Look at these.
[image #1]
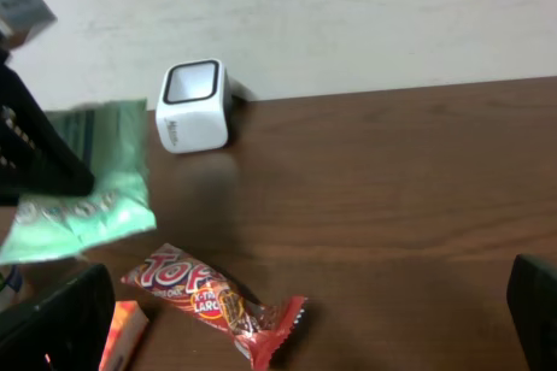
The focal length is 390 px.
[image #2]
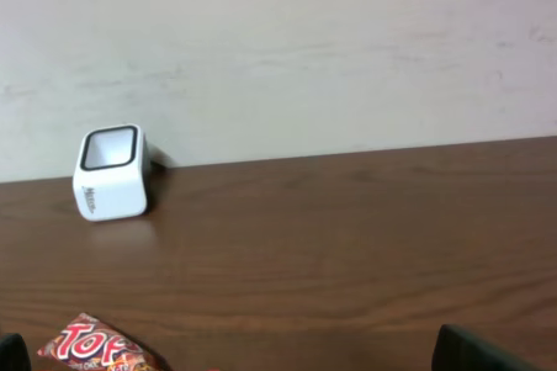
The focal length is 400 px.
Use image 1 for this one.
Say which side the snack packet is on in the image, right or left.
left

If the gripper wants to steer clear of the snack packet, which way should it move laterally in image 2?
right

